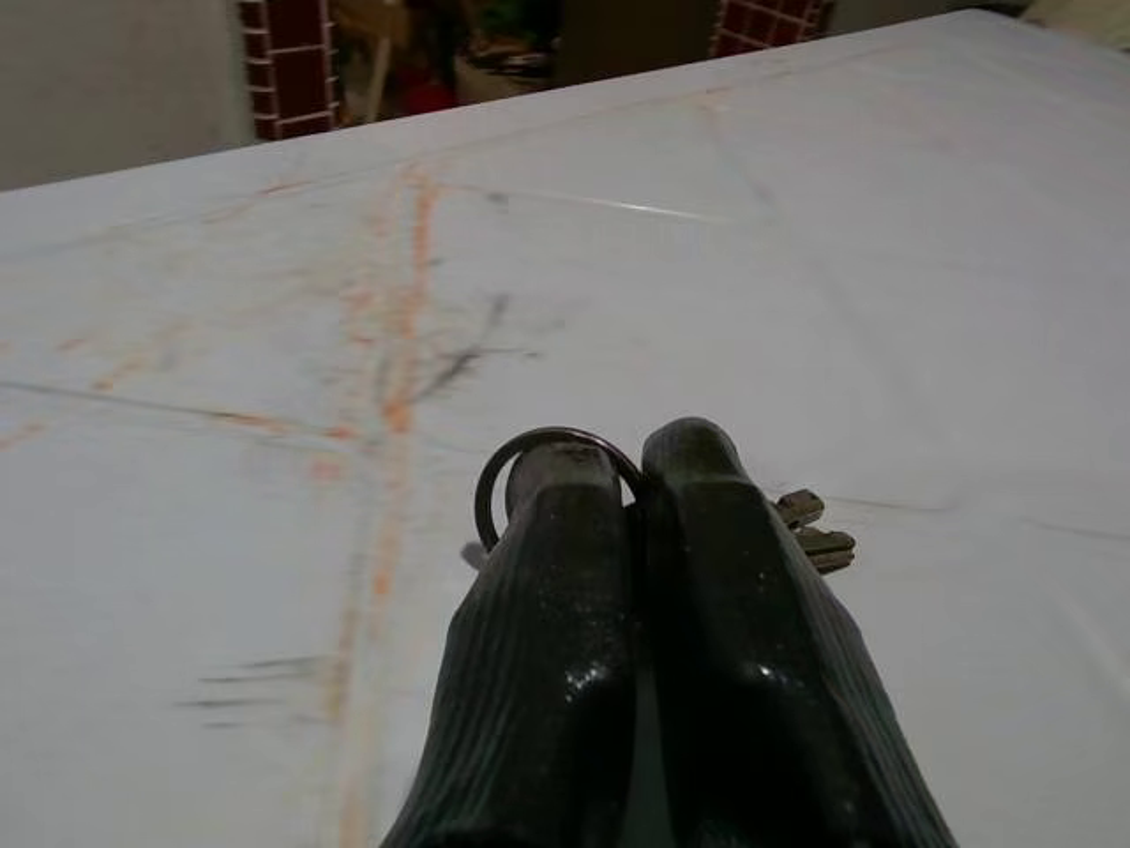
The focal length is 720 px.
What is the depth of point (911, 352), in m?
0.177
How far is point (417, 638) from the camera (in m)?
0.101
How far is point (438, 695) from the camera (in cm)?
7.1
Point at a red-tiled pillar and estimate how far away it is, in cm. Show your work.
Location: (288, 45)
Endpoints: (245, 71), (331, 62)
Apparent span = √((331 − 245)² + (71 − 62)²) = 86 px
Actual span ≈ 6.5 cm
Distance from the camera = focal length × actual span ÷ apparent span = 720 × 6.5 ÷ 86 = 54.4 cm
